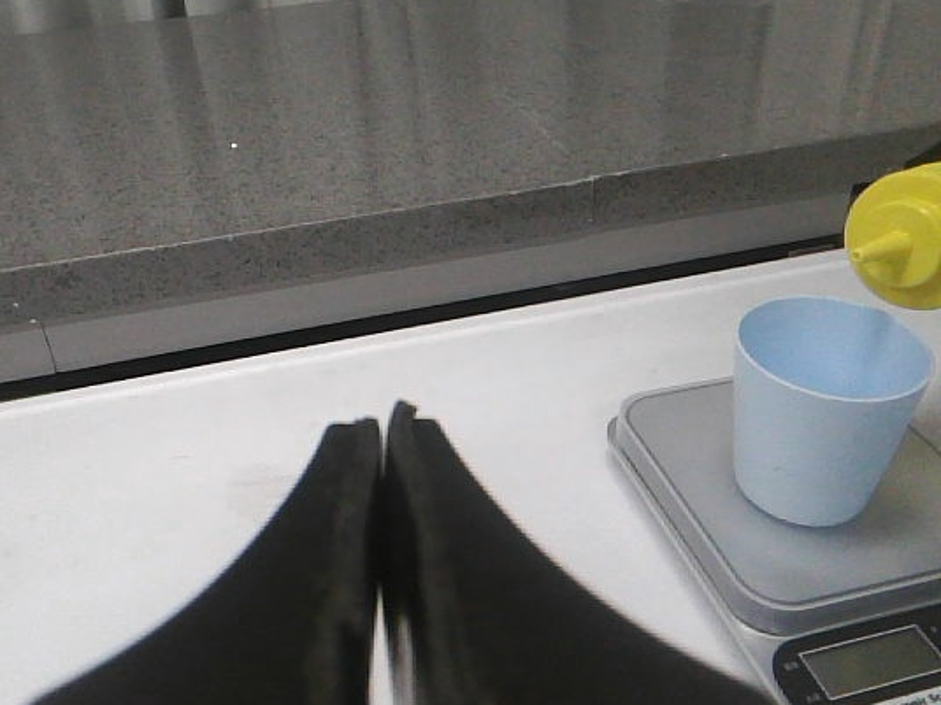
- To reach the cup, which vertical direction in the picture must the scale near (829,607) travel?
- up
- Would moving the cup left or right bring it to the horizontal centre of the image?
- left
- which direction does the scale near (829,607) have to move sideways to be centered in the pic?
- left
